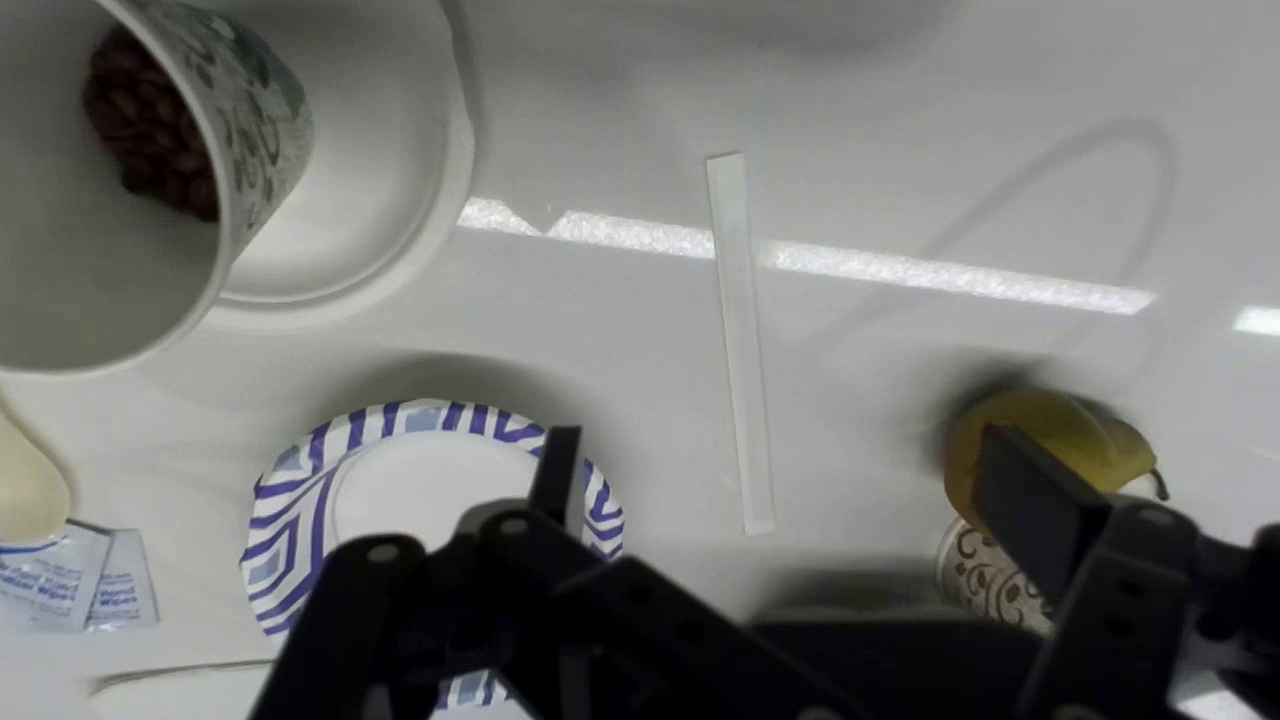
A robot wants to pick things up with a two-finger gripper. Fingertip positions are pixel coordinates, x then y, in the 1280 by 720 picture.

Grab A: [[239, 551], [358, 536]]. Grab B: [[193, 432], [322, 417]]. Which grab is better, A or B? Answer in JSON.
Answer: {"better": "A", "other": "finger_hits_object"}

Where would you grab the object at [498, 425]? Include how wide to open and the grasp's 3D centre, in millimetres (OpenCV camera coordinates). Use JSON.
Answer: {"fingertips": [[293, 392], [379, 468]], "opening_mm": 45, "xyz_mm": [-122, 27, 292]}

